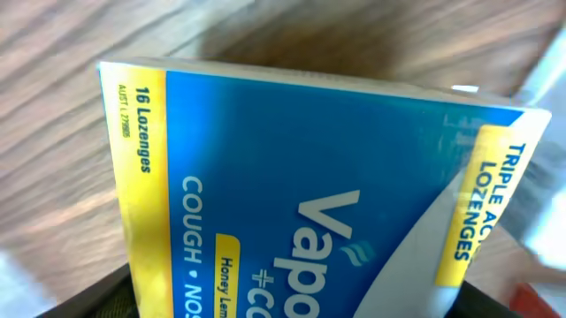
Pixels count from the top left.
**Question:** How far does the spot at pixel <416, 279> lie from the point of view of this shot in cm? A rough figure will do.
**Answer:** About 6 cm

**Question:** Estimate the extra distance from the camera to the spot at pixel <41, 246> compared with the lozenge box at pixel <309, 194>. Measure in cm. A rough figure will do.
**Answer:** About 8 cm

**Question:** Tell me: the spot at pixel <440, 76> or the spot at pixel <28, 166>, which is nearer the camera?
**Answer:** The spot at pixel <440, 76>

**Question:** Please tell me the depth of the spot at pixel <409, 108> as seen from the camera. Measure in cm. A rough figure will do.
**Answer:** About 5 cm

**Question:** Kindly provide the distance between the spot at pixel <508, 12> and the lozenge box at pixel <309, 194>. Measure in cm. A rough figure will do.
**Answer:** About 9 cm

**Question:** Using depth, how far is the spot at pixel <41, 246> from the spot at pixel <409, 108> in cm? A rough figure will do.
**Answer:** About 17 cm

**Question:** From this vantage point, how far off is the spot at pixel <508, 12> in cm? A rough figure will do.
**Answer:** About 9 cm

